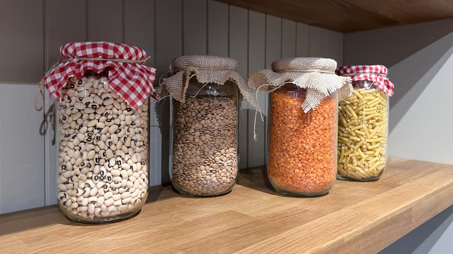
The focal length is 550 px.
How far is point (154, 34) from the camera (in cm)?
82.9
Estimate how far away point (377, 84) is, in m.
0.878
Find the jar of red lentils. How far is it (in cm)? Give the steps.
Location: (302, 123)
Edges: (302, 58), (303, 195)
Size in the image = sqrt((303 - 302)**2 + (195 - 58)**2) = 137 px
Actual size ~ 19.6 cm
Depth = focal length * actual size / size in the image = 550 * 19.6 / 137 = 78.7 cm
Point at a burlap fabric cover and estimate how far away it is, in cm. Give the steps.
Location: (303, 78)
Edges: (251, 75), (349, 83)
Size in the image = sqrt((349 - 251)**2 + (83 - 75)**2) = 98 px
Actual size ~ 14.1 cm
Depth = focal length * actual size / size in the image = 550 * 14.1 / 98 = 79.1 cm
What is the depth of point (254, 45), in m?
0.993
